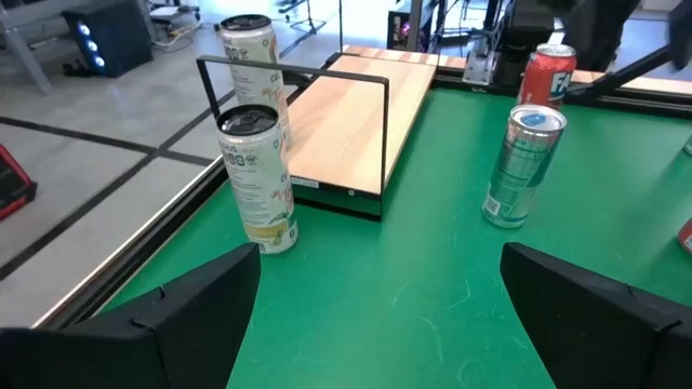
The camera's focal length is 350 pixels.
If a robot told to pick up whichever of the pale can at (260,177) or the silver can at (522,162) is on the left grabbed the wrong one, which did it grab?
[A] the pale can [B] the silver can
B
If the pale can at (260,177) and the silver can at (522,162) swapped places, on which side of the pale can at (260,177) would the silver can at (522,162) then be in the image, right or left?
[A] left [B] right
A
